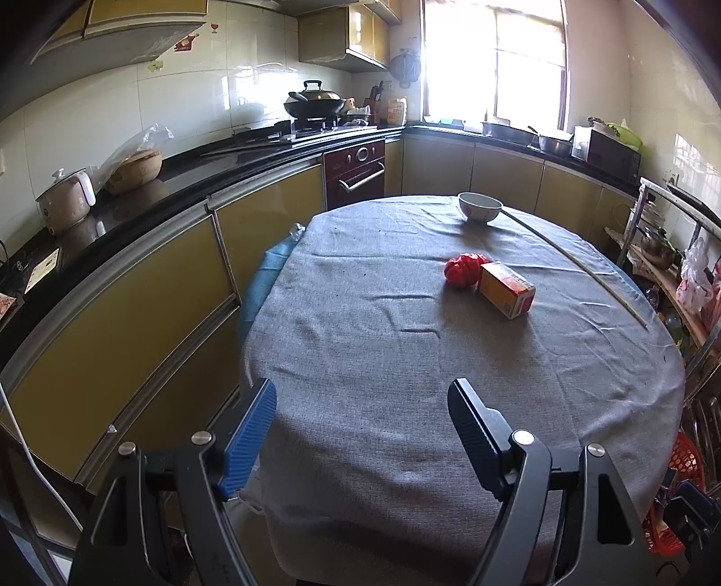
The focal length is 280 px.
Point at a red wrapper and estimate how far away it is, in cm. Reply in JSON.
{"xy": [463, 269], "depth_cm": 39.6}
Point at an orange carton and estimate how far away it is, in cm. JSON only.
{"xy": [506, 290], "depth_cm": 34.7}
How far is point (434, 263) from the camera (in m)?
0.473
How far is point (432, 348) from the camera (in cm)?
32.5
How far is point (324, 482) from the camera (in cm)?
20.9
